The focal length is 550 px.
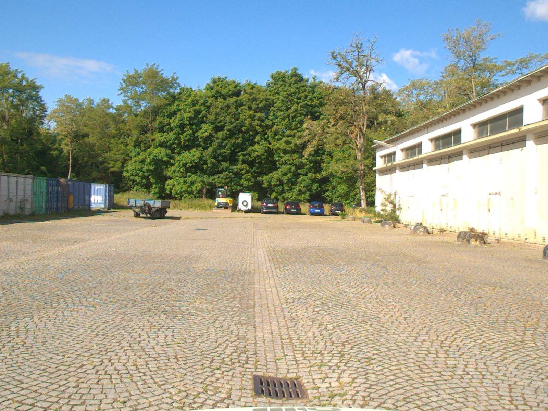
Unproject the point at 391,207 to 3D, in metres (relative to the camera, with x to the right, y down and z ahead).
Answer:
(7.93, 0.13, 37.47)

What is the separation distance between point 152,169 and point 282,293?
63375mm

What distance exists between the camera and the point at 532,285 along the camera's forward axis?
32.4ft

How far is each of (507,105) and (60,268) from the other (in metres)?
17.4

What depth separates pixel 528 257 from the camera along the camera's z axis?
14.9m

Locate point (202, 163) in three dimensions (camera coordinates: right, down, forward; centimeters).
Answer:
(-920, -513, 7069)

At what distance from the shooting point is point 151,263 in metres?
12.9

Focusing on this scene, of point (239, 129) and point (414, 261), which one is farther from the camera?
point (239, 129)

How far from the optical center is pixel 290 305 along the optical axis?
837 centimetres

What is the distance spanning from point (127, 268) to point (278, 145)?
61355 mm

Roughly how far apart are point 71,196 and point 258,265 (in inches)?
1340

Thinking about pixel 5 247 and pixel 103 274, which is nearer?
pixel 103 274

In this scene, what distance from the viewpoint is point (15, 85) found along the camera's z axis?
63669 mm

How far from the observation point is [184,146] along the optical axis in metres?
73.5

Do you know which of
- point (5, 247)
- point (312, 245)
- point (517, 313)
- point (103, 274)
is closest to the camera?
point (517, 313)

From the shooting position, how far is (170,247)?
17.3 metres

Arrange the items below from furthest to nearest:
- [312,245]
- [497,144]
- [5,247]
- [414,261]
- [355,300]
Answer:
[497,144] → [312,245] → [5,247] → [414,261] → [355,300]

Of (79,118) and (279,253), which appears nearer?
(279,253)

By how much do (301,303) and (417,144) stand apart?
27.0 m

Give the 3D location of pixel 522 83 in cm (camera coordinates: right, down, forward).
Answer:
(884, -413, 1974)

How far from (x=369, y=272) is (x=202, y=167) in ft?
203

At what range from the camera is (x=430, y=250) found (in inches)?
667

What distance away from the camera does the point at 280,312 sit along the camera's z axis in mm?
7840
